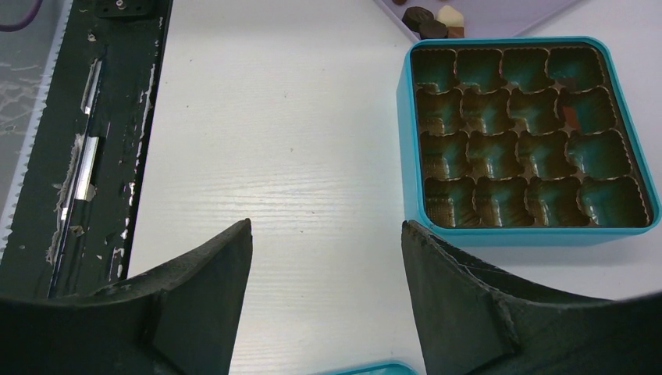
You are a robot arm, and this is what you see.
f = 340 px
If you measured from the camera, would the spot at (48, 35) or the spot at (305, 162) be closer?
spot at (305, 162)
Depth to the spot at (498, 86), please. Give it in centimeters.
32.0
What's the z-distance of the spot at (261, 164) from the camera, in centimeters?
34.0
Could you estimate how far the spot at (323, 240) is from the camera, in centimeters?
31.3
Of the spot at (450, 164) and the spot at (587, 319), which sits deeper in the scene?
spot at (450, 164)
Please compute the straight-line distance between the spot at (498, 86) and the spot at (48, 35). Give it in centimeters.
51.0
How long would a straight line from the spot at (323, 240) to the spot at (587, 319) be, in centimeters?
27.3
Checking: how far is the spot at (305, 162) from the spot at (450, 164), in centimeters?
14.0
